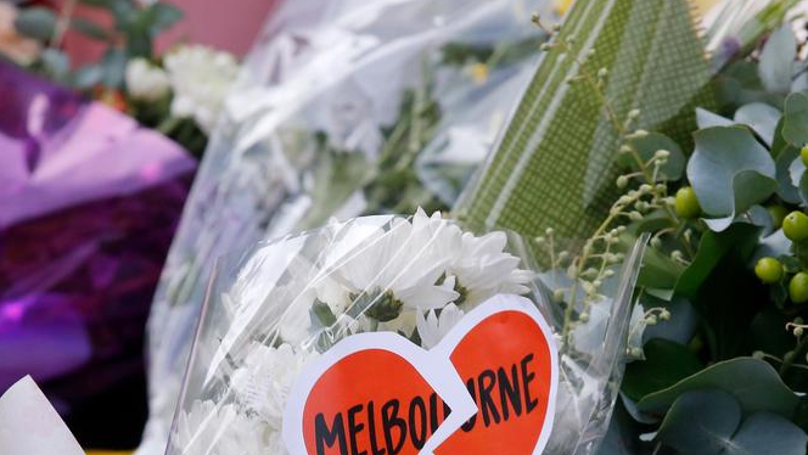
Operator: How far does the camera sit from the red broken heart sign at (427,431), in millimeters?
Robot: 981 mm
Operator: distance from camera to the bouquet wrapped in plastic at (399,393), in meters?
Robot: 0.977 m
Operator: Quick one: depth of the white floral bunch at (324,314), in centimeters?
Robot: 99.5 cm
